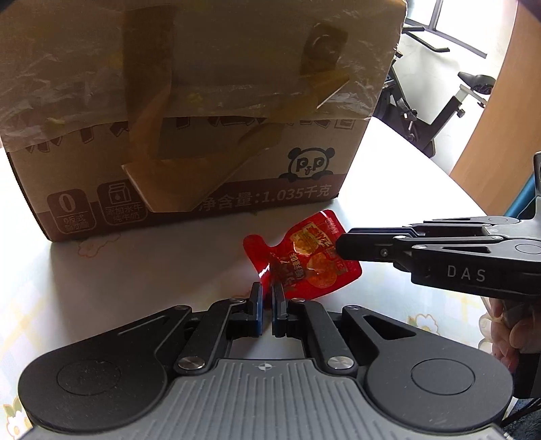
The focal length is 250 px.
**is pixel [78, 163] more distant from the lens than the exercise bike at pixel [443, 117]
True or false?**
false

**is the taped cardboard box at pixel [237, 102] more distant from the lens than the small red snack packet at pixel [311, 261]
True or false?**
false

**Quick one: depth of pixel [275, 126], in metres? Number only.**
0.151

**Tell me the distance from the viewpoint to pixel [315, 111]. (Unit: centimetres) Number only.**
15.0

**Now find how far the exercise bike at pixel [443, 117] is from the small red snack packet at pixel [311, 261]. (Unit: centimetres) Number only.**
136.1

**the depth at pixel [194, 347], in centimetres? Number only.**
6.7

